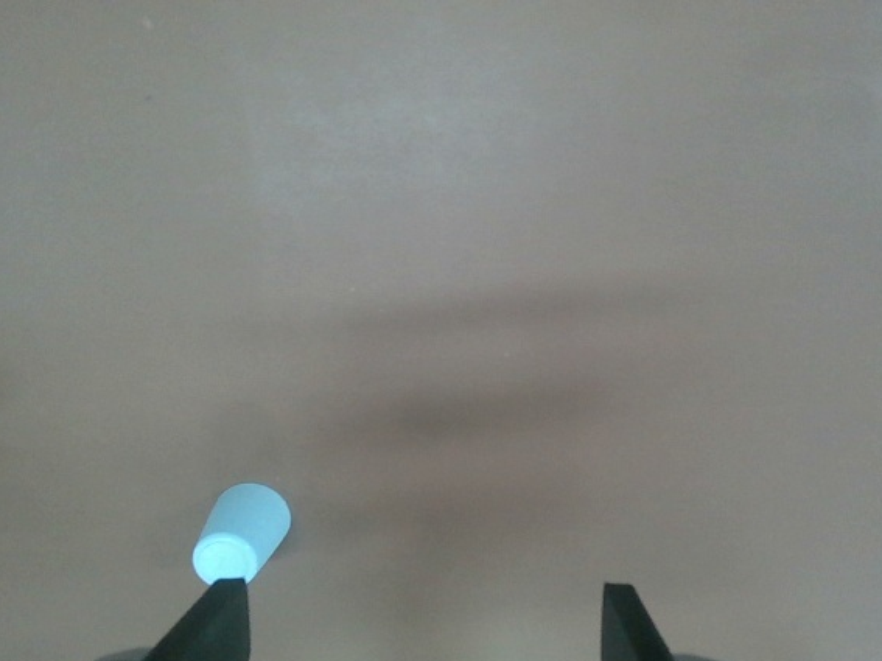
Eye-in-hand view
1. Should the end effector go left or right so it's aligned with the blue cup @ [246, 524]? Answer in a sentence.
Aligning the TCP with the blue cup @ [246, 524] requires a shift to the left.
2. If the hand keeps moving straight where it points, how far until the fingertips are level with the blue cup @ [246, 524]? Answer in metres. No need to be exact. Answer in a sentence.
Along the gripper's pointing direction, the blue cup @ [246, 524] lies ahead of the fingertips by 0.36 metres.
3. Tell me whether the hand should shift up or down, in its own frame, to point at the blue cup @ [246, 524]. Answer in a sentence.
To aim directly at the blue cup @ [246, 524], the end effector must shift, in its own frame, down.
